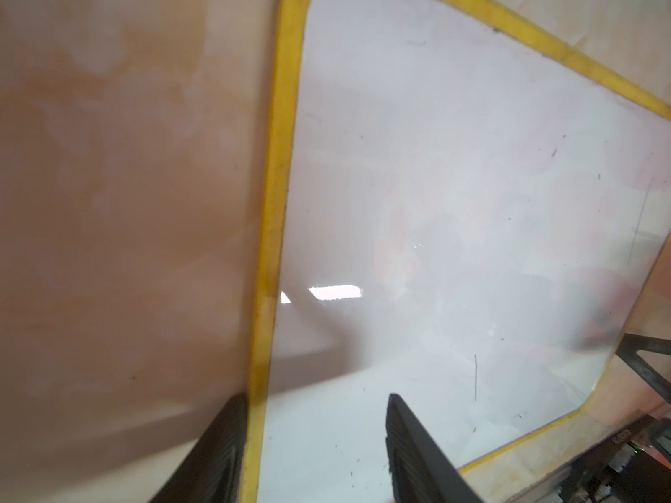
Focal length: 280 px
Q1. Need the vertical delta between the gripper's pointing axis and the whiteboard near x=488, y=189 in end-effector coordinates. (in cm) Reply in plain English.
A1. Move 5.9 cm up.

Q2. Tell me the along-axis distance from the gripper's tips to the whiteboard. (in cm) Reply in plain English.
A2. About 3.9 cm.

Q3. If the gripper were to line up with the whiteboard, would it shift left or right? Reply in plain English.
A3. I'd say right.

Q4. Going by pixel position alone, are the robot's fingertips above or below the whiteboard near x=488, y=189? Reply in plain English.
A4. In the photo, the robot's fingertips are below the whiteboard near x=488, y=189.

